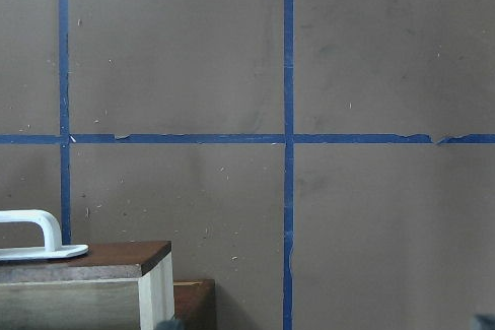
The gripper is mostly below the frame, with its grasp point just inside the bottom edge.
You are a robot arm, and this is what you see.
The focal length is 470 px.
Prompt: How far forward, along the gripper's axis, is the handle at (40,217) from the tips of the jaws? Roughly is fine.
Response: 0.23 m.

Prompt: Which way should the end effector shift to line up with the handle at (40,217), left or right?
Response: Left.

